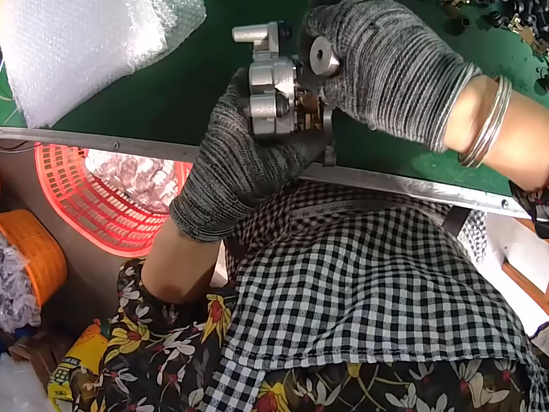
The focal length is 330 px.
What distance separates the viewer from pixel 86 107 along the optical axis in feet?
1.070

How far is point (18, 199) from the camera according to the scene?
1.367 metres

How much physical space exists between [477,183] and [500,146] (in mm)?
175

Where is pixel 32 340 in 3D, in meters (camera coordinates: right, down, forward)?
(-1.241, 0.710, 1.218)

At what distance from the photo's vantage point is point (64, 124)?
13.14 inches

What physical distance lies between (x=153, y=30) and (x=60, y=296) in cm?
154.8

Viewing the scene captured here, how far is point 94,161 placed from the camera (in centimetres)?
112.5

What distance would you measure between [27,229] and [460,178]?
1.654m

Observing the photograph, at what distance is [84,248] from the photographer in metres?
1.411

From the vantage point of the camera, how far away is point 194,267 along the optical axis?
0.252m

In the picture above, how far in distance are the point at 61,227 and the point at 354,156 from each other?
1606mm

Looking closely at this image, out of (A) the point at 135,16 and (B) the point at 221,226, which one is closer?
(B) the point at 221,226

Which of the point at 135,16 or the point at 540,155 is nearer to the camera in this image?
the point at 540,155

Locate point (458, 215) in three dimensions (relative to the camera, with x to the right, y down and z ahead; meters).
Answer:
(0.214, 0.013, 0.336)

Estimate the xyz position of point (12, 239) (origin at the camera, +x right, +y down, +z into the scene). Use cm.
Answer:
(-115.8, 16.8, 108.5)

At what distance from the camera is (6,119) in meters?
0.359

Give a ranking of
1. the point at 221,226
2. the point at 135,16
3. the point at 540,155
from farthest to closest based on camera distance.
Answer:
the point at 135,16
the point at 221,226
the point at 540,155

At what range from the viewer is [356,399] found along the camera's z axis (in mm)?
159

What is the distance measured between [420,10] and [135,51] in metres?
0.289

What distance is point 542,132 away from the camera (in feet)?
0.408

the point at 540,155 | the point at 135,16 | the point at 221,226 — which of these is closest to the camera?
the point at 540,155

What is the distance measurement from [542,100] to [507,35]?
3.19 inches
